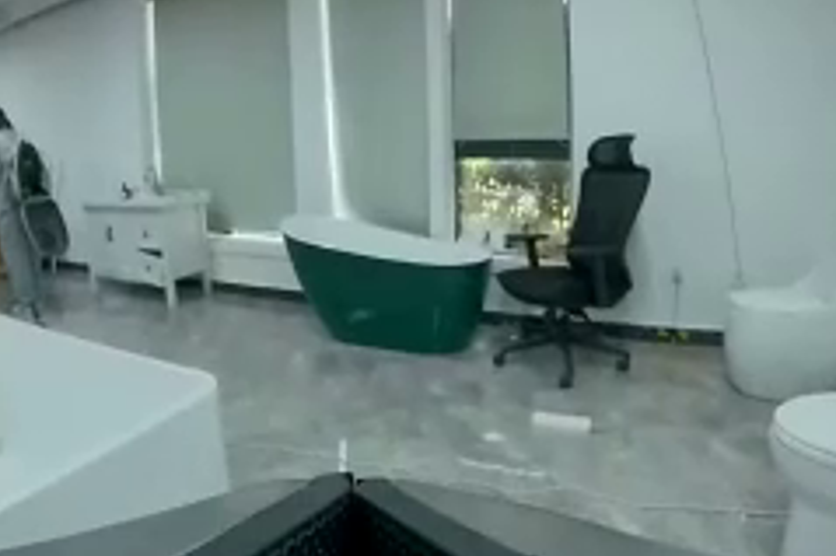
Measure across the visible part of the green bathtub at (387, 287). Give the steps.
Actual size ~ 103.4 cm
Opposite edges: (291, 268), (480, 306)
Apparent size = sqrt((480 - 291)**2 + (306 - 268)**2) = 193 px
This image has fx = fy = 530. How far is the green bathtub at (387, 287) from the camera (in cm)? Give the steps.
Depth = focal length * actual size / apparent size = 530 * 103.4 / 193 = 283.9 cm
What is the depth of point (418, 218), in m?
3.384
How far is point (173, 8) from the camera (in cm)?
410.4
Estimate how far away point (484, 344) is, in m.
2.809
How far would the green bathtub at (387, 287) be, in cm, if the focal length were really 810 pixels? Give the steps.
Depth = focal length * actual size / apparent size = 810 * 103.4 / 193 = 434.0 cm
